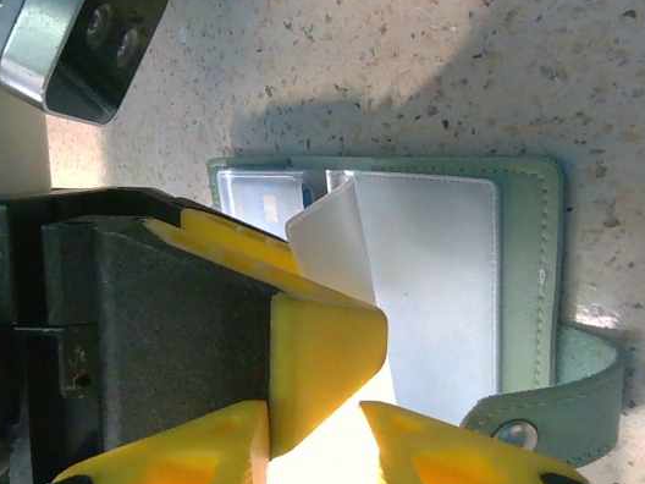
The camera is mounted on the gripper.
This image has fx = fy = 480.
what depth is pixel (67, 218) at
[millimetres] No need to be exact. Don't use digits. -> one hundred eight millimetres
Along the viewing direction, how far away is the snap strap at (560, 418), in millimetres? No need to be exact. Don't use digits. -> ninety-nine millimetres
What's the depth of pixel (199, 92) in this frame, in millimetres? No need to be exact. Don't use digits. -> two hundred twenty-eight millimetres
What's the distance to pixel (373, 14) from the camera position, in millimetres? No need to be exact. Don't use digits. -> one hundred forty-one millimetres
